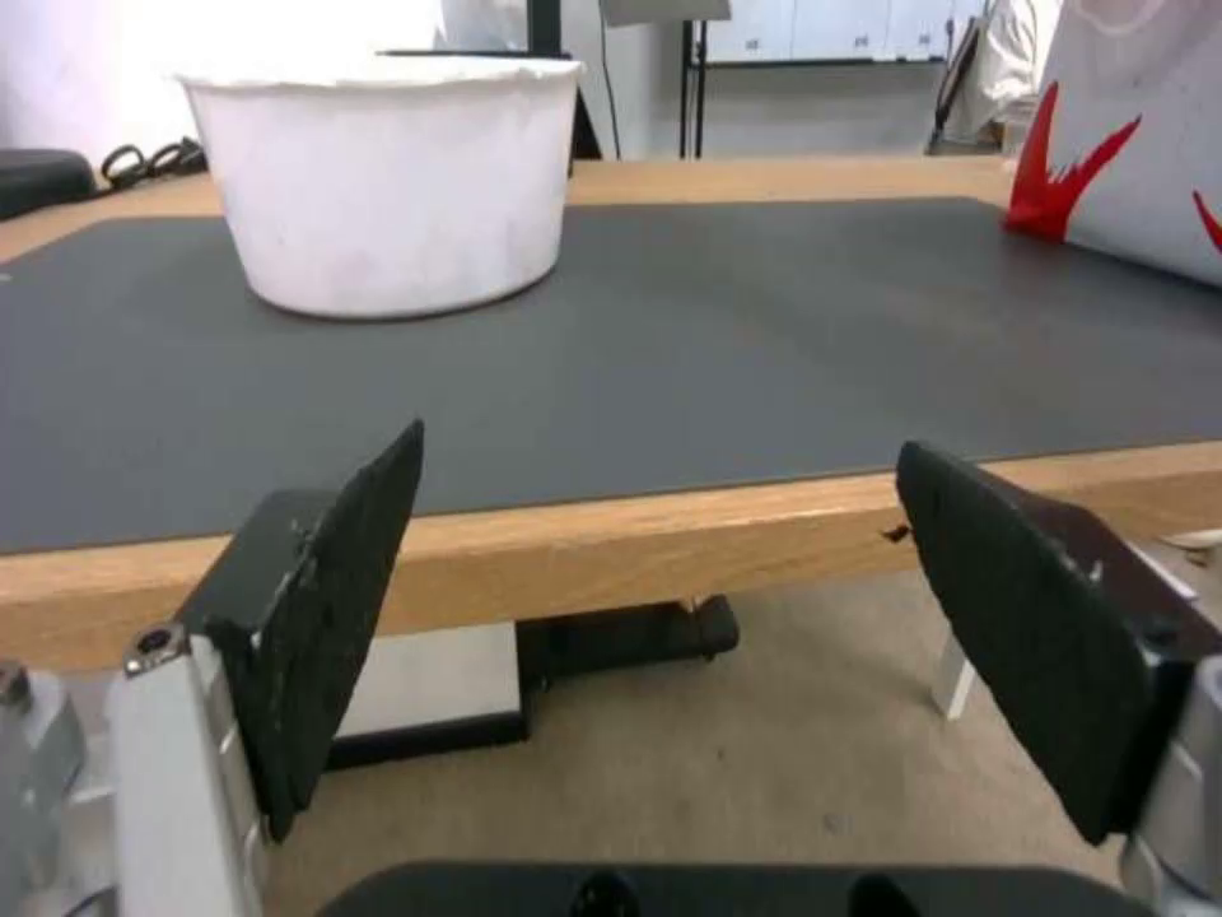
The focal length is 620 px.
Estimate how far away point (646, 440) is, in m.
0.25
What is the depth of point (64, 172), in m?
0.56
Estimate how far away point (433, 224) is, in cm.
32.0
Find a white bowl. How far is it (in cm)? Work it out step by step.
Location: (392, 186)
Endpoints: (221, 196), (566, 176)
Span in pixels = sqrt((566 - 221)**2 + (196 - 176)**2) = 346 px
Physical span ~ 18.6 cm
Depth = focal length * physical span / span in pixels = 620 * 18.6 / 346 = 33.3 cm
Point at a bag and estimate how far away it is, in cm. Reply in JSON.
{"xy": [1118, 176], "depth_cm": 41.8}
